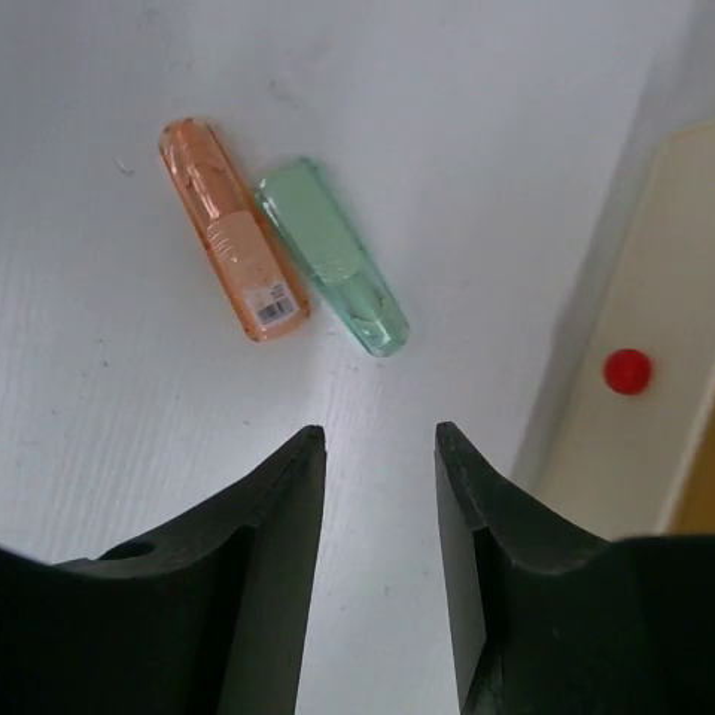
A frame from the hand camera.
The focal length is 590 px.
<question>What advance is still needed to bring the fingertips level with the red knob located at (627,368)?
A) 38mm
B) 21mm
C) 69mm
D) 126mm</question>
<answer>C</answer>
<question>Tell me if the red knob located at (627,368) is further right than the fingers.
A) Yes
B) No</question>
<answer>A</answer>
